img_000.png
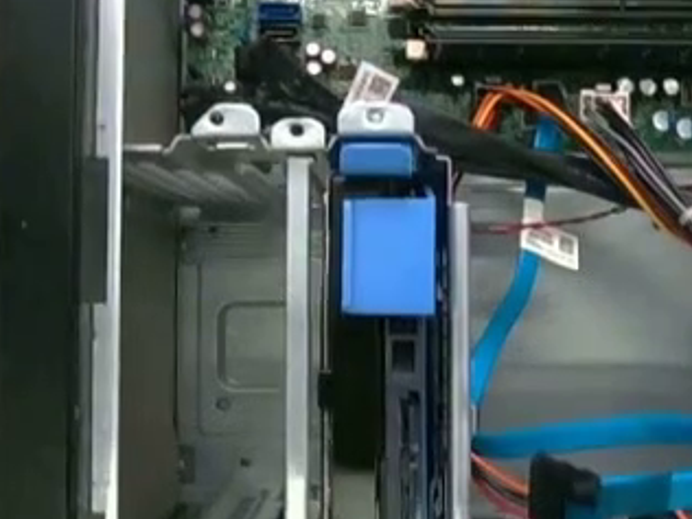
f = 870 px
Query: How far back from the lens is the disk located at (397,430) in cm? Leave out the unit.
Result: 20.2
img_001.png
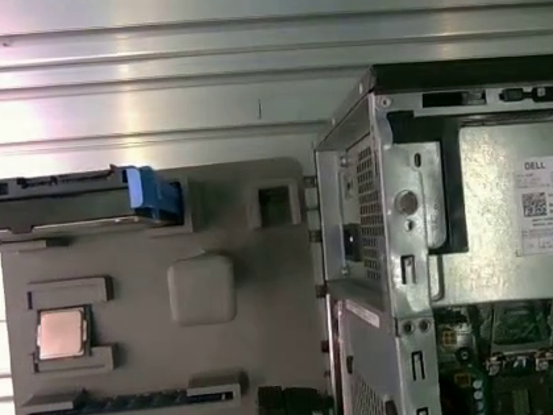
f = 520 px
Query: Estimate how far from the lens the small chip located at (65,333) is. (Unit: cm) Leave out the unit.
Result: 34.8
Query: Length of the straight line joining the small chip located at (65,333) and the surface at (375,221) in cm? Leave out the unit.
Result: 23.4
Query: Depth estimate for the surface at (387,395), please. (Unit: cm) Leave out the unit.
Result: 22.5
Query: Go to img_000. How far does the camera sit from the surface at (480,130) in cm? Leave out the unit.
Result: 27.2
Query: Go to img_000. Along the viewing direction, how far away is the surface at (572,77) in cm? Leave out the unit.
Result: 33.2
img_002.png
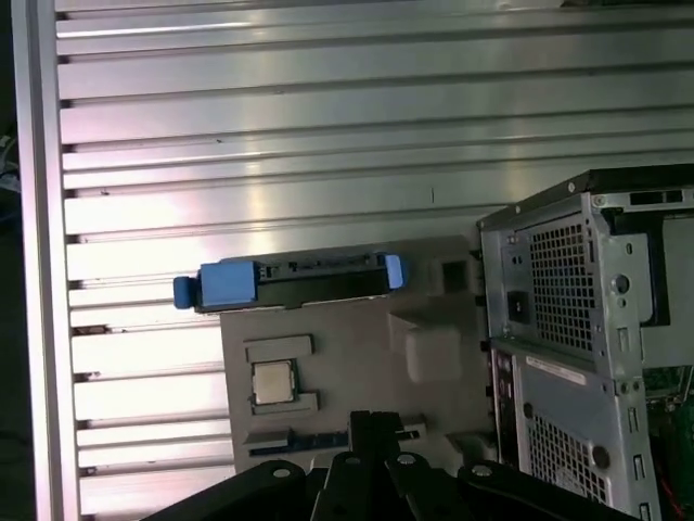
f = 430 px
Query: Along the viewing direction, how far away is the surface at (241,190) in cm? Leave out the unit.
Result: 37.6
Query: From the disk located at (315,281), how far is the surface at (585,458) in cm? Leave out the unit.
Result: 17.7
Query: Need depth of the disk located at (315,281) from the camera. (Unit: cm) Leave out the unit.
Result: 21.9
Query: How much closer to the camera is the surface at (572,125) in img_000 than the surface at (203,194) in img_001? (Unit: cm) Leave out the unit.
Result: 7.9
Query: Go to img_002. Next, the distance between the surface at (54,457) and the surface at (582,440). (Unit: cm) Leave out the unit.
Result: 40.6
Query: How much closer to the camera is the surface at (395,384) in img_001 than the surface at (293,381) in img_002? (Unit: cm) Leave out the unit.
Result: 14.1
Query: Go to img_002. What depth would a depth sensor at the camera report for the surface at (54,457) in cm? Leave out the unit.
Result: 36.3
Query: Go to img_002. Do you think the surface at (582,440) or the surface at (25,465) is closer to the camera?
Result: surface at (582,440)
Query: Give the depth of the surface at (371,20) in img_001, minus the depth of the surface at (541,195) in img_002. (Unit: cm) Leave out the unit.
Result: 13.3
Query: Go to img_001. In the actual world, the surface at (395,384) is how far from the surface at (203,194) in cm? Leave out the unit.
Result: 20.2
